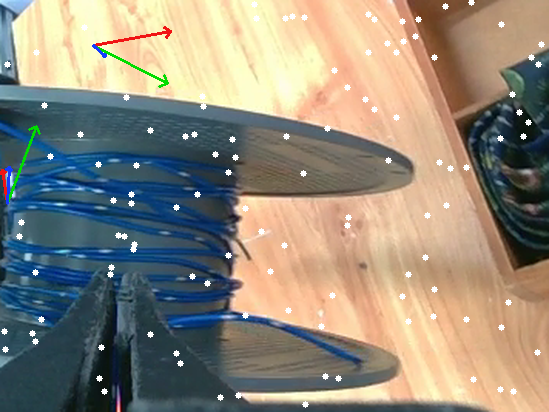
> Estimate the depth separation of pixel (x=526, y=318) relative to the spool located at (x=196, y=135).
0.179 m.
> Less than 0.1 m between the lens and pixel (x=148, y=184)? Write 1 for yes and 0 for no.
0
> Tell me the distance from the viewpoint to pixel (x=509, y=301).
0.363 m.
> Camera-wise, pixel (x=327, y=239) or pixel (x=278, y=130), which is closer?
Pixel (x=278, y=130).
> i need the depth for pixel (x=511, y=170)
0.311 m.
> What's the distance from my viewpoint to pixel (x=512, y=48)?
0.391 m.
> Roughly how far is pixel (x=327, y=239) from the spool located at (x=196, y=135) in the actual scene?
0.257 m.
